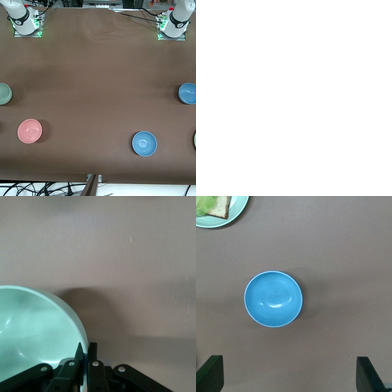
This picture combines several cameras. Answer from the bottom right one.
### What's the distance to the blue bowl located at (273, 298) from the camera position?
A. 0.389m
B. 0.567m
B

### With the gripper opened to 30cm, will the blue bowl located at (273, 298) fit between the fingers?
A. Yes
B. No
A

